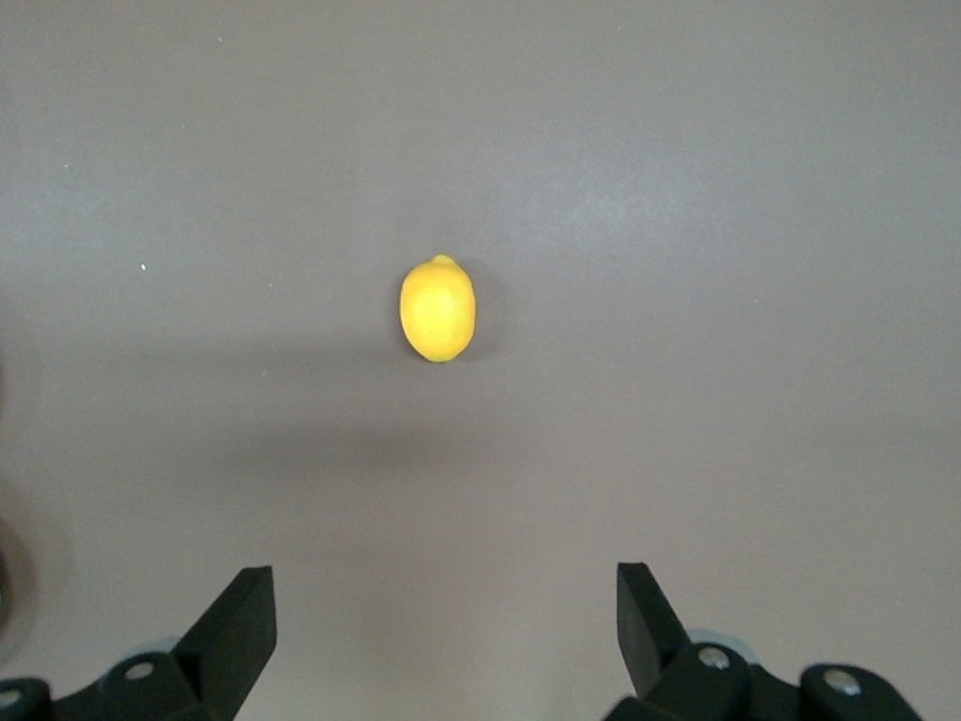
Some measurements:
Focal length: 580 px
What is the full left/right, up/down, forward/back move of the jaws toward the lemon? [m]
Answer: Left 0.024 metres, then up 0.068 metres, then forward 0.331 metres
